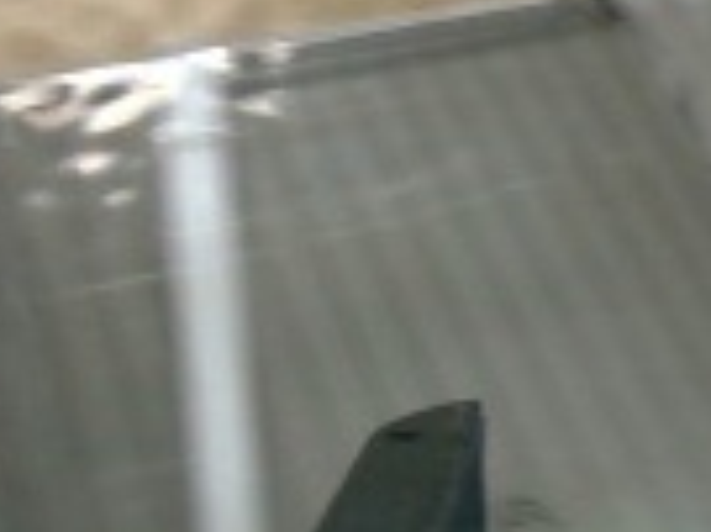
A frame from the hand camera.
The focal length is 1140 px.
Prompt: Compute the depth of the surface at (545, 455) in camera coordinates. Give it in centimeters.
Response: 20.5 centimeters.

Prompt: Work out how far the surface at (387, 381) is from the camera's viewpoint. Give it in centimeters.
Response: 21.6 centimeters.

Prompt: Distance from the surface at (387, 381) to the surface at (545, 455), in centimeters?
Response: 3.3 centimeters.

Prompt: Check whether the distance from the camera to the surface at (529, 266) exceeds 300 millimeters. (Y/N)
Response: N.

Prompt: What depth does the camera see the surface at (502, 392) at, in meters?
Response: 0.214 meters.

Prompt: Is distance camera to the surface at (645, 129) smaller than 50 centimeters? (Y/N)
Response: Y.

